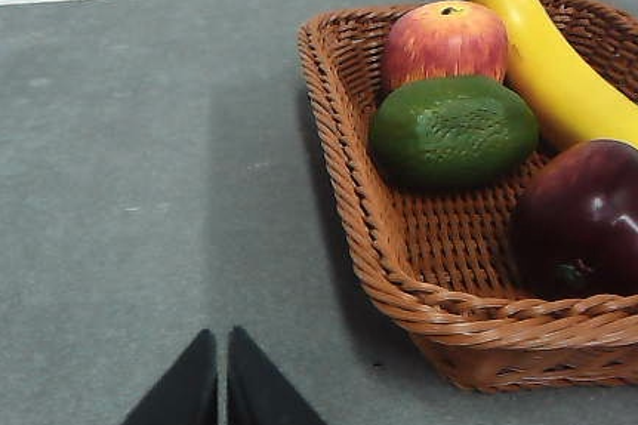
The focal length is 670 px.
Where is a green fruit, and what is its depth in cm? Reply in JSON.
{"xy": [443, 134], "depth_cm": 31.6}
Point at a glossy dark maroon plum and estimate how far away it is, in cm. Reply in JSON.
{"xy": [598, 219], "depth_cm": 24.4}
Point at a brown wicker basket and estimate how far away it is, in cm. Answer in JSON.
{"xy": [430, 253], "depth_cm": 30.7}
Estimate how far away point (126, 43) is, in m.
0.597
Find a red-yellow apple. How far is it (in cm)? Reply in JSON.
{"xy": [453, 37], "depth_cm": 36.2}
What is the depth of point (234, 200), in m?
0.374
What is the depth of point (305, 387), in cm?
26.2
